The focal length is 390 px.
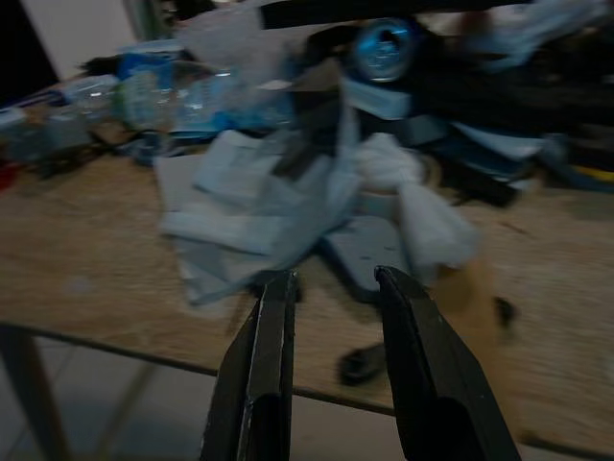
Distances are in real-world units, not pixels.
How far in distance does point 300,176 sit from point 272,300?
0.215 meters

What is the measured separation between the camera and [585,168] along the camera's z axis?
0.298 metres

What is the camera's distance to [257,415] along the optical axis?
0.065 meters

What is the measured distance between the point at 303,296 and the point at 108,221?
0.184 metres

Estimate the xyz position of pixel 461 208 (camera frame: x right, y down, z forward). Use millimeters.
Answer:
(113, -11, 282)

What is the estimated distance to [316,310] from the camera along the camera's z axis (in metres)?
0.218

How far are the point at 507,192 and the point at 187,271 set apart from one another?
9.32 inches

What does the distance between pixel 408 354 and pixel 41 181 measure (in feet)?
1.364

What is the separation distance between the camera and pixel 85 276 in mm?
258

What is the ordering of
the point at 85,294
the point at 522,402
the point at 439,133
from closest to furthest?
the point at 522,402, the point at 85,294, the point at 439,133

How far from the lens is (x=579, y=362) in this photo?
0.181m

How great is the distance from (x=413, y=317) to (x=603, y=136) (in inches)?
12.65

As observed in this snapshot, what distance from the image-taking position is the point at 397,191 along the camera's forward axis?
25.0 cm

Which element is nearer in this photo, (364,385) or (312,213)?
(364,385)

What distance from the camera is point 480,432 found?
6.1 cm

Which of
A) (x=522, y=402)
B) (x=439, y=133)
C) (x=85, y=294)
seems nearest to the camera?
(x=522, y=402)

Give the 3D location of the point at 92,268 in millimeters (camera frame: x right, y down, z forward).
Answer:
(-145, 30, 264)

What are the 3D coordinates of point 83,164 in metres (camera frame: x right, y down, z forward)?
(-0.232, -0.062, 0.406)

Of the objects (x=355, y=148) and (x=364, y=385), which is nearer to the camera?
(x=364, y=385)

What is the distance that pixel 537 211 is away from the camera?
27.3 cm

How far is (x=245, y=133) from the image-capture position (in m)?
0.426

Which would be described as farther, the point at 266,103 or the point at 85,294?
the point at 266,103

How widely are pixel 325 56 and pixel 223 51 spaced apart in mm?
144
